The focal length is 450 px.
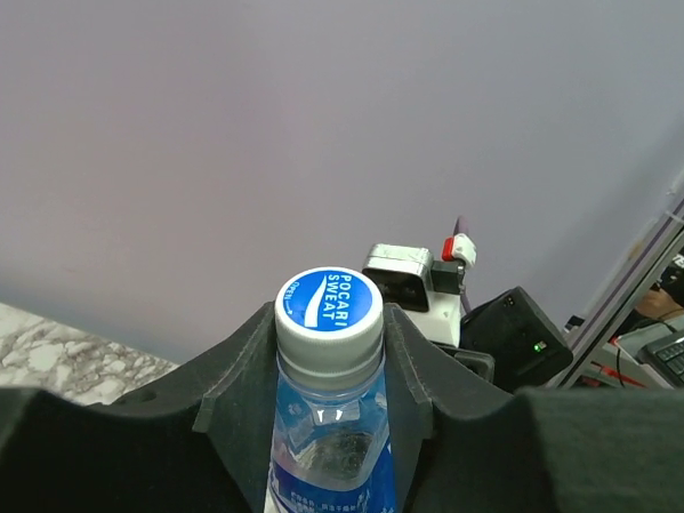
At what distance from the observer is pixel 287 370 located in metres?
0.13

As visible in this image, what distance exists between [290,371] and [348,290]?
2.9 cm

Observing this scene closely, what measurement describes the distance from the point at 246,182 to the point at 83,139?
234mm

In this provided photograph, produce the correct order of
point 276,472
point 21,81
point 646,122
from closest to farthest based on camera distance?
point 276,472, point 646,122, point 21,81

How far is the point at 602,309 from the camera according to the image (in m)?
0.64

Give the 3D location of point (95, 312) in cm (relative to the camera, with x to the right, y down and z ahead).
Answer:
(-41.2, 9.4, 75.2)

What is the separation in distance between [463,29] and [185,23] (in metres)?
0.33

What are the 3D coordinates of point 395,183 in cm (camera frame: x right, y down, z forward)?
(7.4, -10.0, 61.0)

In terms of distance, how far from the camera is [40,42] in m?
0.58

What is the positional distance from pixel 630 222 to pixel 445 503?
2.205 ft

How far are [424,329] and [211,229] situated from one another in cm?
46.2

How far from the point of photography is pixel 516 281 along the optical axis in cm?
66.1

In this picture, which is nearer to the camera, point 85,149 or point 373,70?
point 373,70

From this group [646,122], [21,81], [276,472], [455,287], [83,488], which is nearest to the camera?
[83,488]

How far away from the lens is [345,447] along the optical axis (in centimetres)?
13.7

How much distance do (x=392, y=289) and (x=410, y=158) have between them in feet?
1.15

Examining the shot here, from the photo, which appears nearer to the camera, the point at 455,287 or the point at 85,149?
the point at 455,287

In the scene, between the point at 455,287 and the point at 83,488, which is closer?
the point at 83,488

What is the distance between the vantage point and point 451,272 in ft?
0.89

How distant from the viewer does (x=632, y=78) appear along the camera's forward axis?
52.5 centimetres

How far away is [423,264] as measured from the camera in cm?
26.9

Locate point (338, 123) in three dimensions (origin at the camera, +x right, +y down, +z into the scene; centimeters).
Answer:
(-0.4, -17.2, 58.1)

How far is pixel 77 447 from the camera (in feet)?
0.14
